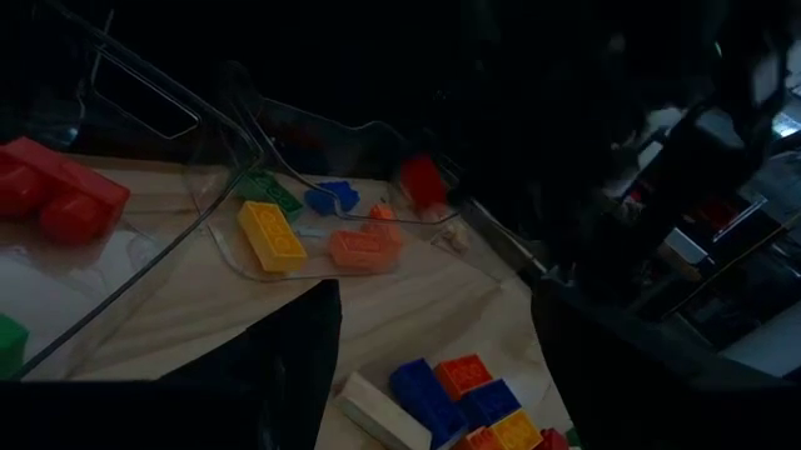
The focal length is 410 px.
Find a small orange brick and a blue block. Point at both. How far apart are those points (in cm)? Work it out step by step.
Small orange brick: at (463, 374), depth ≈ 37.4 cm
Blue block: at (488, 404), depth ≈ 36.0 cm
Difference in the image plane ≈ 3.0 cm
Depth difference = 37.4 - 36.0 = 1.4 cm
Straight-line distance = sqrt(difference in the image plane^2 + depth difference^2) = sqrt(3.0^2 + 1.4^2) = 3.3 cm
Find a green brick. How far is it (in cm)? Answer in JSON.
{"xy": [259, 188], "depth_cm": 40.6}
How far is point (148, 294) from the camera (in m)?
0.268
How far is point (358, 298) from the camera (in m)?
0.410
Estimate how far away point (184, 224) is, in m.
0.335
